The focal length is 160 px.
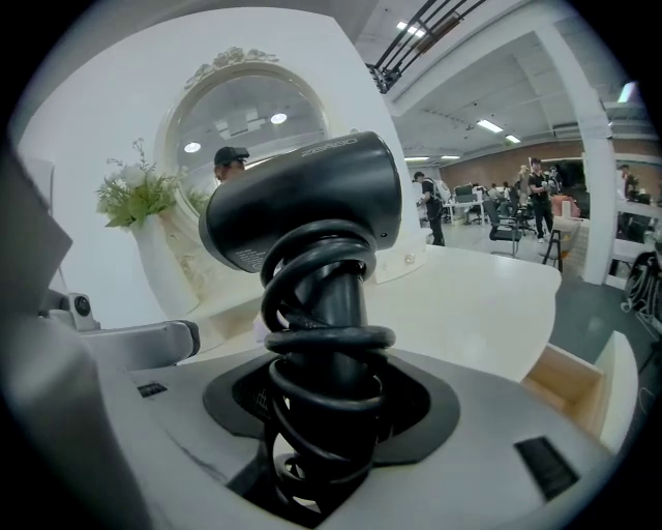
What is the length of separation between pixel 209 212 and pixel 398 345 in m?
0.247

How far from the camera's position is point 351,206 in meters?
0.076

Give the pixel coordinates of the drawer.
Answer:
(574, 384)

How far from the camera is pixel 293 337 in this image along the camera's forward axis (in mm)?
70

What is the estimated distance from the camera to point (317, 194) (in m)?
0.074

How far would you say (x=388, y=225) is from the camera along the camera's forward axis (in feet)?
0.282

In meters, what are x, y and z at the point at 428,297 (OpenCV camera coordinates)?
(0.178, 0.063, 0.258)

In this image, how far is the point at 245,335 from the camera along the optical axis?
0.295 m

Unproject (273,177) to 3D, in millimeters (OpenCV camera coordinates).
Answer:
(-32, -47, 76)

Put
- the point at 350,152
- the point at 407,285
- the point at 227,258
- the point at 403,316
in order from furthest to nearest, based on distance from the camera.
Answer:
the point at 407,285, the point at 403,316, the point at 227,258, the point at 350,152

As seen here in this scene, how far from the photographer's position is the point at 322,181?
0.071 m

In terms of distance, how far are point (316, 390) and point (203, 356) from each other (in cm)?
36.5

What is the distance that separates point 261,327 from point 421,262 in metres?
0.387

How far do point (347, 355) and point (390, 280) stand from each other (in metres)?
0.317

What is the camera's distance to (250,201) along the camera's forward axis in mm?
80

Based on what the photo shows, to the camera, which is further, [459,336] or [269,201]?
[459,336]

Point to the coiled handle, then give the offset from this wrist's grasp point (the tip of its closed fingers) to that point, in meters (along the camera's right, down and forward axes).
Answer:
(326, 343), offset (0.004, -0.018, -0.042)

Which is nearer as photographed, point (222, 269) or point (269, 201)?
point (269, 201)

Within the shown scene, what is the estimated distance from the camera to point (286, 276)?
0.253 ft
